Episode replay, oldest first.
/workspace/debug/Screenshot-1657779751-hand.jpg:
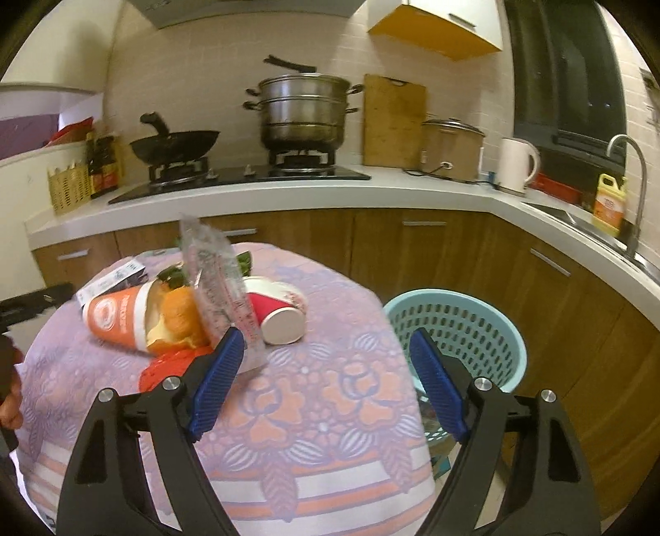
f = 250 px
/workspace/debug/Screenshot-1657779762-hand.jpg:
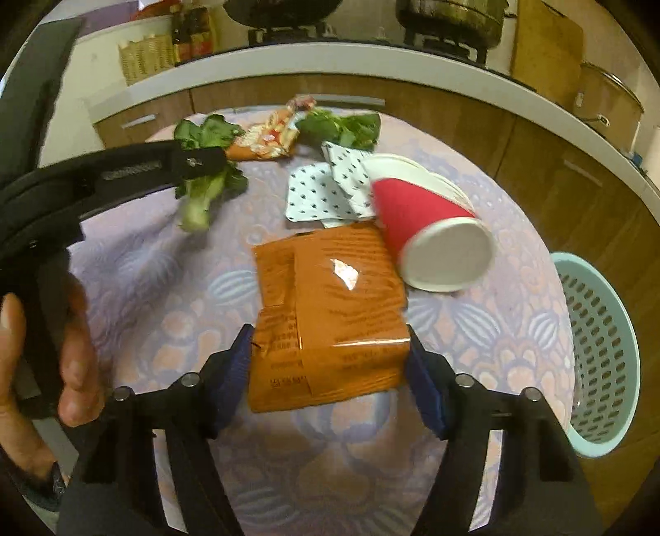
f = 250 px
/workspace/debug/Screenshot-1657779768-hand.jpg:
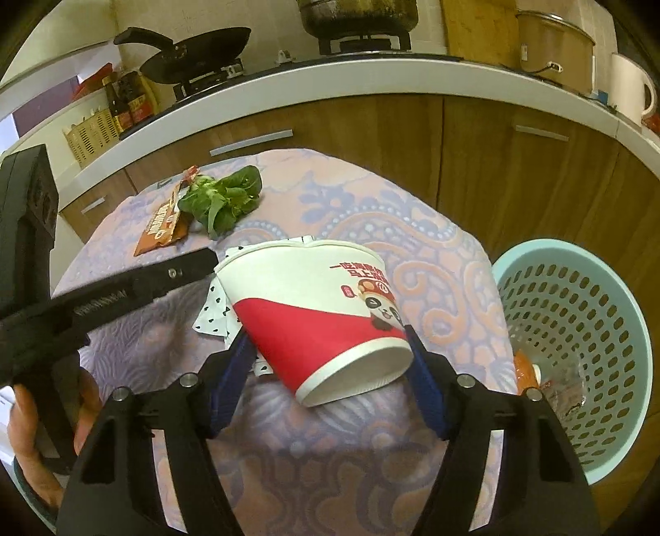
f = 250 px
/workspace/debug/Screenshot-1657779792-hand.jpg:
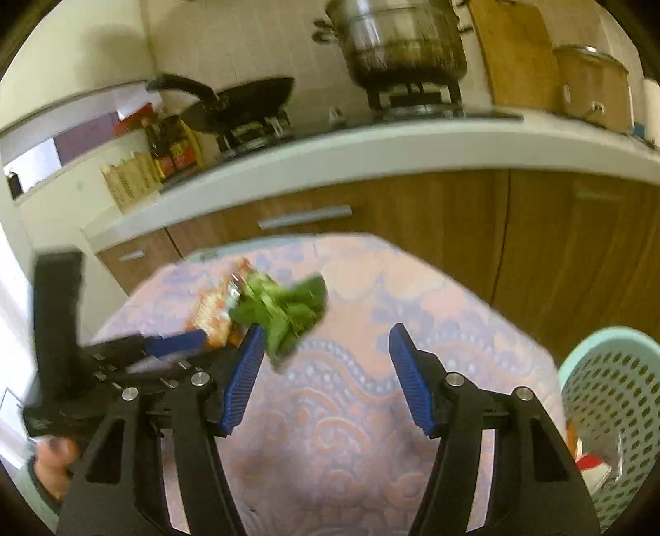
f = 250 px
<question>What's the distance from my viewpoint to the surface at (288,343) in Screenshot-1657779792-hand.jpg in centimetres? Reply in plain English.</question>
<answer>The surface at (288,343) in Screenshot-1657779792-hand.jpg sits 18.1 cm from the camera.</answer>
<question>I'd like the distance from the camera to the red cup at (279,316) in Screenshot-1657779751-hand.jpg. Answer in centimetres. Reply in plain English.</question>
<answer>The red cup at (279,316) in Screenshot-1657779751-hand.jpg has a depth from the camera of 25.9 cm.</answer>
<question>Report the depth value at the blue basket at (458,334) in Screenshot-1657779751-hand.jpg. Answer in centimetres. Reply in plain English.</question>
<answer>The blue basket at (458,334) in Screenshot-1657779751-hand.jpg appears at a camera distance of 48.9 cm.</answer>
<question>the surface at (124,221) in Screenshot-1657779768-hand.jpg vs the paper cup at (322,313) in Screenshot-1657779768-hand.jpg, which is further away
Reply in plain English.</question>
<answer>Between the surface at (124,221) in Screenshot-1657779768-hand.jpg and the paper cup at (322,313) in Screenshot-1657779768-hand.jpg, the more distant from the lens is the surface at (124,221) in Screenshot-1657779768-hand.jpg.</answer>
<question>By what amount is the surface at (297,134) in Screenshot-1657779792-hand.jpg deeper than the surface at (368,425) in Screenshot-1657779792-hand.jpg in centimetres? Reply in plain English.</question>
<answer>How much farther the surface at (297,134) in Screenshot-1657779792-hand.jpg is than the surface at (368,425) in Screenshot-1657779792-hand.jpg from the camera: 27.4 cm.</answer>
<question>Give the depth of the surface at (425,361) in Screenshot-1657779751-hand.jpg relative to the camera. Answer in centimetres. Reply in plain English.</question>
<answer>The estimated depth of the surface at (425,361) in Screenshot-1657779751-hand.jpg from the camera is 9.6 cm.</answer>
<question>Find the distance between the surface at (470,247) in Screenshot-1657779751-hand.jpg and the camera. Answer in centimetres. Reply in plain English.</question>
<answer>The depth of the surface at (470,247) in Screenshot-1657779751-hand.jpg is 73.4 cm.</answer>
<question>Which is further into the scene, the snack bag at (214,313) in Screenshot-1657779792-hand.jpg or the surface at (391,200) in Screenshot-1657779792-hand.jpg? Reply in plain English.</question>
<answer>Of the snack bag at (214,313) in Screenshot-1657779792-hand.jpg and the surface at (391,200) in Screenshot-1657779792-hand.jpg, the camera is farther from the surface at (391,200) in Screenshot-1657779792-hand.jpg.</answer>
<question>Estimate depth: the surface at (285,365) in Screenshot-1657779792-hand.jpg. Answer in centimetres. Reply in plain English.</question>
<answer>The distance from the camera to the surface at (285,365) in Screenshot-1657779792-hand.jpg comes out to 18.3 cm.</answer>
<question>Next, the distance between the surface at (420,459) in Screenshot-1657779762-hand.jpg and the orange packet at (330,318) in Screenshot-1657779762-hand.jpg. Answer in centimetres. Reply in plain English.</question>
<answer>Between the surface at (420,459) in Screenshot-1657779762-hand.jpg and the orange packet at (330,318) in Screenshot-1657779762-hand.jpg, the distance is 8.0 cm.</answer>
